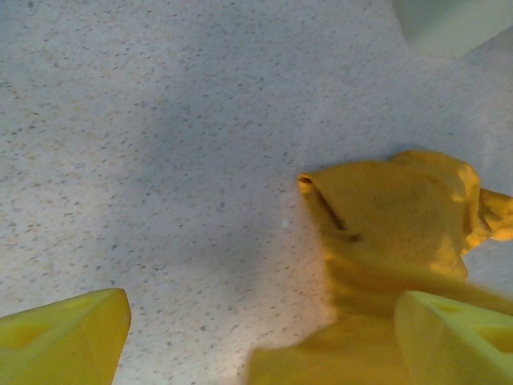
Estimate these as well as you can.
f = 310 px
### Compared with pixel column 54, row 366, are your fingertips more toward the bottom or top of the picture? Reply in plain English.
The fingertips are closer to the top edge than pixel column 54, row 366.

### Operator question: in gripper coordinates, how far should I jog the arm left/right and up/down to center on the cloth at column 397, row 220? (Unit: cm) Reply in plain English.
It's 13.5cm right and 9.3cm down in the gripper's frame.

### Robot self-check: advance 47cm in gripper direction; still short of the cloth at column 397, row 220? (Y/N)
N.

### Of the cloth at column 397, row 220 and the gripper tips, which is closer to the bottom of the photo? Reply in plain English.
The gripper tips are nearer the bottom of the photo than the cloth at column 397, row 220.

